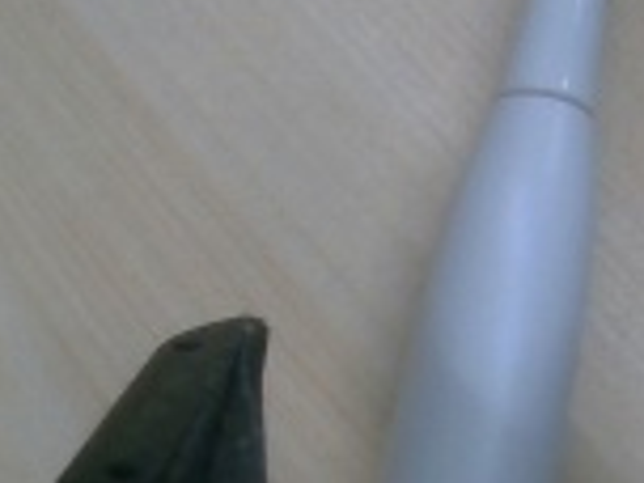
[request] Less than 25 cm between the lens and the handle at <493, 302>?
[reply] yes
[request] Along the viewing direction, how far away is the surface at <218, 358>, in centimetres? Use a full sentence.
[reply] The camera depth at the surface at <218, 358> is 8.9 cm.
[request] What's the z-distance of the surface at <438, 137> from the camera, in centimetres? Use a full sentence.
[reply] In this image, the depth of the surface at <438, 137> is roughly 15.8 cm.
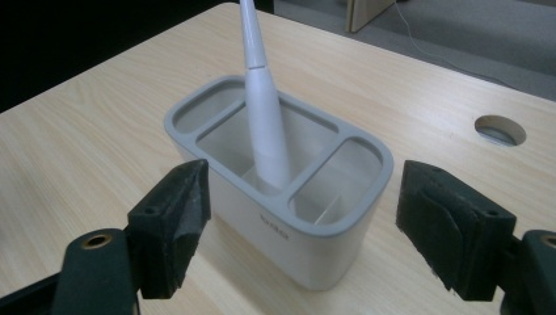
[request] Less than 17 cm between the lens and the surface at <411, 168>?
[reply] yes
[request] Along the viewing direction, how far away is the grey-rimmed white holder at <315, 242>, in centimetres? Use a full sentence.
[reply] The camera depth at the grey-rimmed white holder at <315, 242> is 13.9 cm.
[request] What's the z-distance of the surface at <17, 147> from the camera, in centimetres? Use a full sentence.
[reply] In this image, the depth of the surface at <17, 147> is roughly 35.1 cm.
